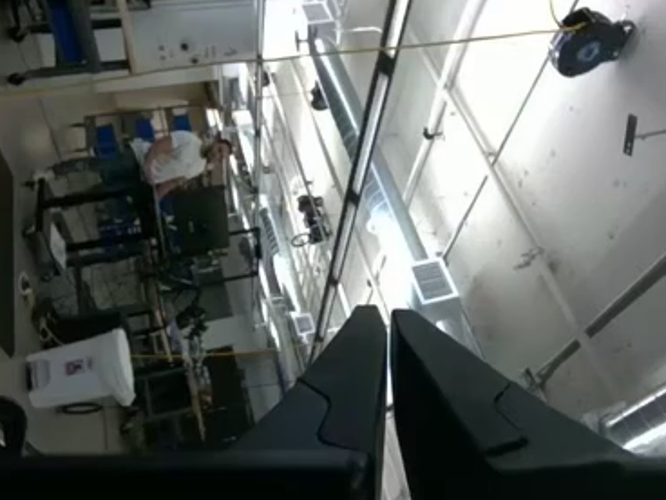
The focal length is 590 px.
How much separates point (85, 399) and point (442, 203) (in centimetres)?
289.5

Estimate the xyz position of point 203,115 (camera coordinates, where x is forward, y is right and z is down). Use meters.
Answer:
(5.455, -1.212, -1.263)

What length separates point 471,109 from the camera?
4019mm

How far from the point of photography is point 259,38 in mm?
5173

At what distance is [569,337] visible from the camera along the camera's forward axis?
3.538 metres

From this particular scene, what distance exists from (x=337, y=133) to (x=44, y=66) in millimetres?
2595

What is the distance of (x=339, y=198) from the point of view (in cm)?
532.3

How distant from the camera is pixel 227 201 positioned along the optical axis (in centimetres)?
536.9

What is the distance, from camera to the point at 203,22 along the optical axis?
5.002 m

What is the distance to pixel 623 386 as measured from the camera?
3189 millimetres

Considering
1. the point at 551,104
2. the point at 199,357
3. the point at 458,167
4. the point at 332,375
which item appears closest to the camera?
the point at 332,375

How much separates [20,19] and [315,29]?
2402mm

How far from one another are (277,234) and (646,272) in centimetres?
337.1

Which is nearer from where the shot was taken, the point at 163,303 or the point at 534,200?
the point at 534,200

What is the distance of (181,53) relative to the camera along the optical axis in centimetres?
505.8

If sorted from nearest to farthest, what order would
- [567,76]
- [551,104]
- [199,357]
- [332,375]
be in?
[332,375] → [567,76] → [551,104] → [199,357]

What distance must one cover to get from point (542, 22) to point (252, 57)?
2.839 metres

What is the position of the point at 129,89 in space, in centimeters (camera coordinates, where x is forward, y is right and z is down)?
(534.5, -187.6, -147.6)

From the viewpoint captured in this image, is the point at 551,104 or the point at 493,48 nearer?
the point at 551,104

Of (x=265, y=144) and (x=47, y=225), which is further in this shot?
(x=265, y=144)

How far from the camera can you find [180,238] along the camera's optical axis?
489.4 centimetres

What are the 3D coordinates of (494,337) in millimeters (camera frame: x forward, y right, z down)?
(4290, 1178, 637)

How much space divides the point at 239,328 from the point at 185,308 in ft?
1.751
